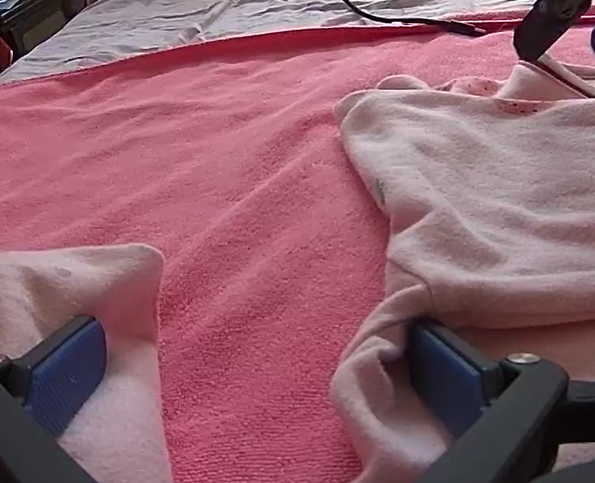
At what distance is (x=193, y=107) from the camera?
1.120ft

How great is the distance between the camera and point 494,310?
0.488 ft

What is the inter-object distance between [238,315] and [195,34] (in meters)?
0.378

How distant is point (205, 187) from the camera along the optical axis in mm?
262

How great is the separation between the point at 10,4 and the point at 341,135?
1658 mm

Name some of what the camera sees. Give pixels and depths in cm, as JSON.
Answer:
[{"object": "red blanket", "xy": [176, 148], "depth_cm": 30.3}]

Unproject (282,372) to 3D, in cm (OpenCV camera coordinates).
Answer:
(-0.4, 3.6, 16.3)

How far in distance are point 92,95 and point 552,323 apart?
1.152ft

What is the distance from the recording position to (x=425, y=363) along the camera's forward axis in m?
0.129

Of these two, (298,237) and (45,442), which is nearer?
(45,442)

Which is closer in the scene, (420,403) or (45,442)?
(45,442)

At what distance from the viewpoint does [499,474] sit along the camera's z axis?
0.228 feet

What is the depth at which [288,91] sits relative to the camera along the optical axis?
0.340 meters

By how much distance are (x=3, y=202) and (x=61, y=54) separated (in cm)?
31.4

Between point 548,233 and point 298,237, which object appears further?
point 298,237

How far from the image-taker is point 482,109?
253 millimetres

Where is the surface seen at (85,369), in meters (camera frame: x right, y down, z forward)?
(-0.047, 0.030, 0.128)

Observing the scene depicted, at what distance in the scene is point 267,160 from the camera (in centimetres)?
27.1
